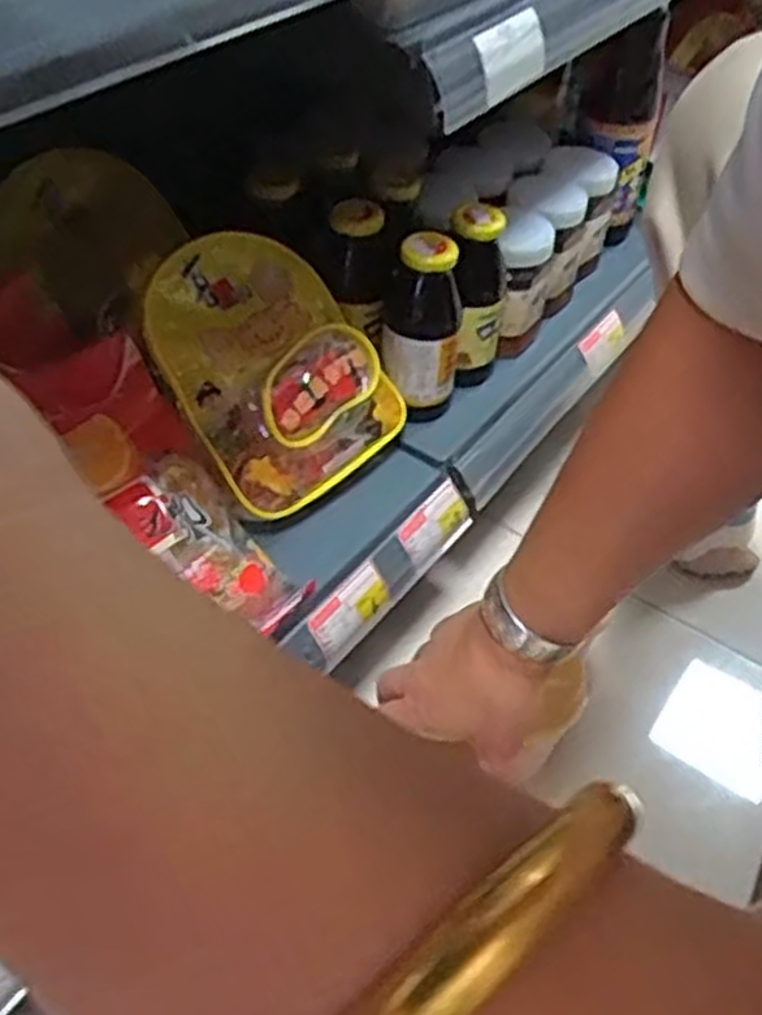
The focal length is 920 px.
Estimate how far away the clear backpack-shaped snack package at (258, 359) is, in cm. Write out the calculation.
Endpoints: (194, 239), (343, 484)
Real span ≈ 19.8 cm
Apparent span = √((343 - 194)² + (484 - 239)²) = 287 px
Distance from the camera = focal length × real span / apparent span = 920 × 19.8 / 287 = 63.5 cm
